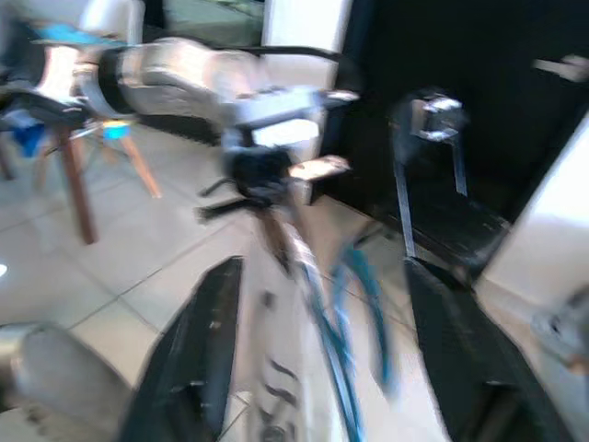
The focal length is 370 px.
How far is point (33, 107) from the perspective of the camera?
1.088 feet

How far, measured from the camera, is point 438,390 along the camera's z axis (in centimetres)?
8.5

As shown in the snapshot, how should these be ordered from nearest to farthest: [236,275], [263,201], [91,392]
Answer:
[236,275] → [263,201] → [91,392]

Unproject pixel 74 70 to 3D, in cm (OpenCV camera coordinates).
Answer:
(-21.1, -13.9, 34.0)

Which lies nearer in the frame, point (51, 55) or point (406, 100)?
point (51, 55)

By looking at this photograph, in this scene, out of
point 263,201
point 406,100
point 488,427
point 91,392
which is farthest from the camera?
point 406,100

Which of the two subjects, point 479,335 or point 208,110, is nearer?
point 479,335

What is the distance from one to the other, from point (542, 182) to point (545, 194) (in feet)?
0.137

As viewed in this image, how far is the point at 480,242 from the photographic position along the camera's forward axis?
1.032m

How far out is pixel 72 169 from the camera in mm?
1113

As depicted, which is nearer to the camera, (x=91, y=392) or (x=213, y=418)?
(x=213, y=418)

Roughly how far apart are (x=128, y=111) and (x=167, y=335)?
1.122ft

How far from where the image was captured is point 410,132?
1014 millimetres

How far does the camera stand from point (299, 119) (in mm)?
273

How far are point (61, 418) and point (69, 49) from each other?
0.370m

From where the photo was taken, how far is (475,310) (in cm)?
8.4

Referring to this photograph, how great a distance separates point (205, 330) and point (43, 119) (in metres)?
0.368

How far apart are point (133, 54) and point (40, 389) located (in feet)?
1.074

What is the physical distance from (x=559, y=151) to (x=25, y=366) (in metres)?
1.248

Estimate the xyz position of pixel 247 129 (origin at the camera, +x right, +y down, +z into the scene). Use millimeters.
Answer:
(-36, -64, 263)

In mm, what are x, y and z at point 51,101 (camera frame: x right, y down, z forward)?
(-225, -105, 328)

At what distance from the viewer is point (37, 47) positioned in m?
0.310

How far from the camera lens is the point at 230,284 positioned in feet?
0.322
